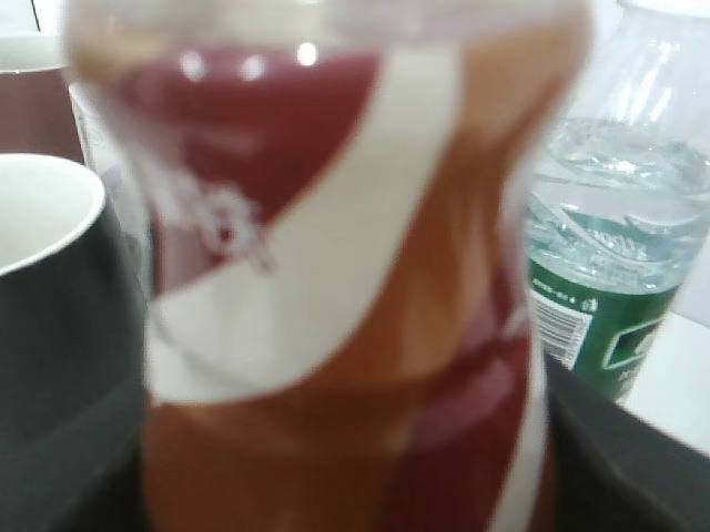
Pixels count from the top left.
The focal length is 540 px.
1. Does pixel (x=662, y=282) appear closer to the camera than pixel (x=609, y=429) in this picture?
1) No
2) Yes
1) No
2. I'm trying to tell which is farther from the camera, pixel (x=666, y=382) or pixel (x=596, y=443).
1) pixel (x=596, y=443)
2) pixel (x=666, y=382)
2) pixel (x=666, y=382)
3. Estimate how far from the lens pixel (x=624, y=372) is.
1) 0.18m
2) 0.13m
1) 0.18m
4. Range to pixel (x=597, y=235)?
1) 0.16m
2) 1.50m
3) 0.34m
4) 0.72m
1) 0.16m
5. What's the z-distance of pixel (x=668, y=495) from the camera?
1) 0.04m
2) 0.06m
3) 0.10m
2) 0.06m
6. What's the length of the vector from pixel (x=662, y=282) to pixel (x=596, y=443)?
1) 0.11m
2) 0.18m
1) 0.11m
